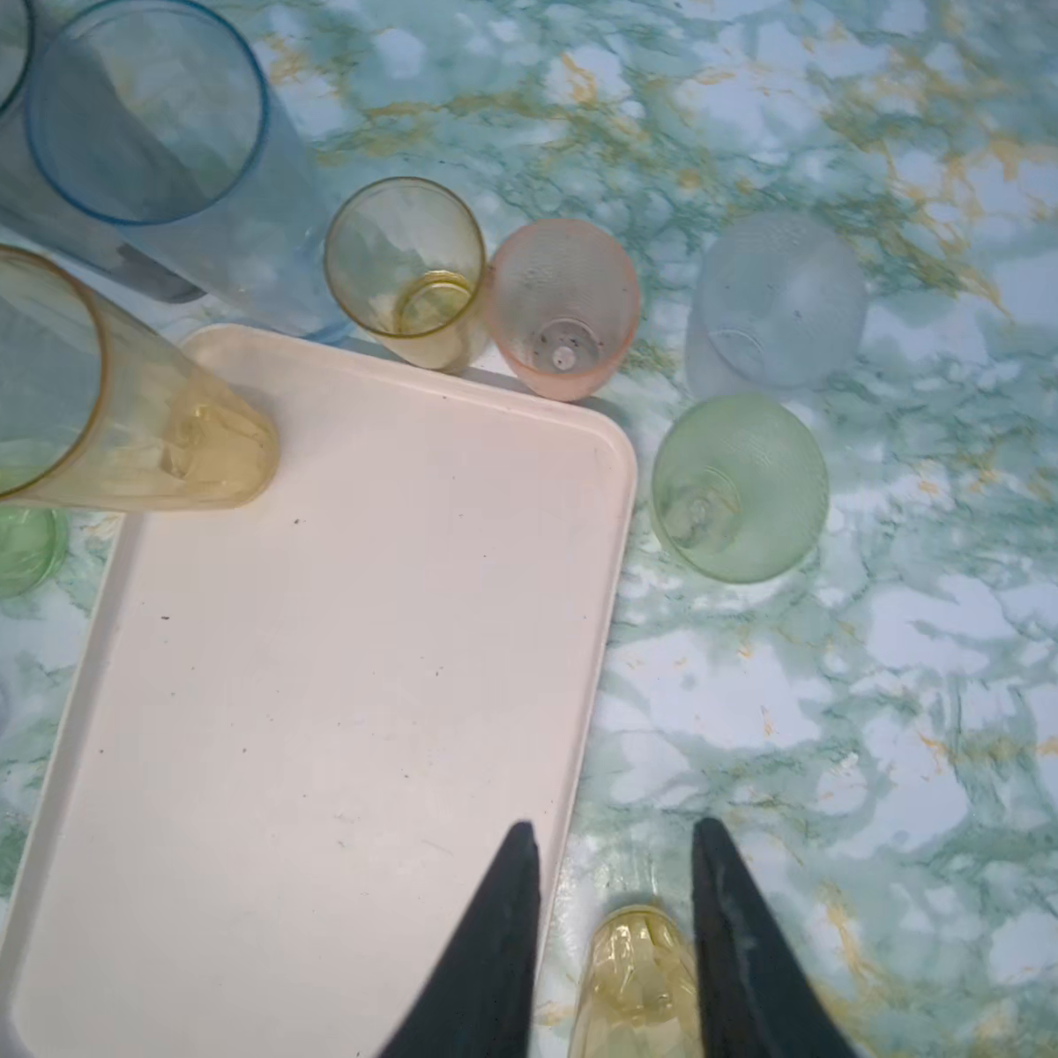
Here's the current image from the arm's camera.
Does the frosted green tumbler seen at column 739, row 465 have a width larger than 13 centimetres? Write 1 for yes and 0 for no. 0
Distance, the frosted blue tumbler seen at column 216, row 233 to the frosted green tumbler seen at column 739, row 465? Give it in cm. 22.0 centimetres
